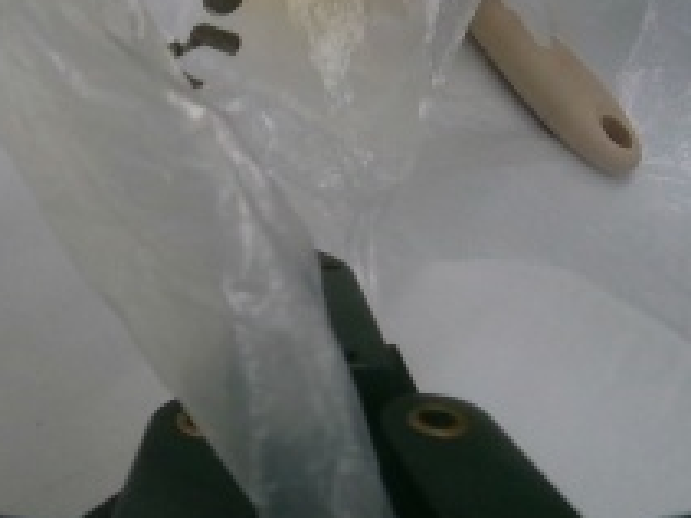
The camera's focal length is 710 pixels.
Q1. Distance of point x=522, y=444 from the lens? No need to be exact. Tell me briefly.
A1. Looks like 184 mm.

Q2. Let me know the depth of point x=525, y=86. No need to be exact. Tell me briefly.
A2. About 255 mm from the camera.

Q3. Which of point x=417, y=208 and point x=211, y=473 is at the front, depth-wise? Tell me briefly.
A3. Point x=211, y=473, I think.

Q4. Can you see whether point x=627, y=132 or point x=512, y=313 is farther from the camera? Tell me briefly.
A4. Point x=627, y=132 is the farther one.

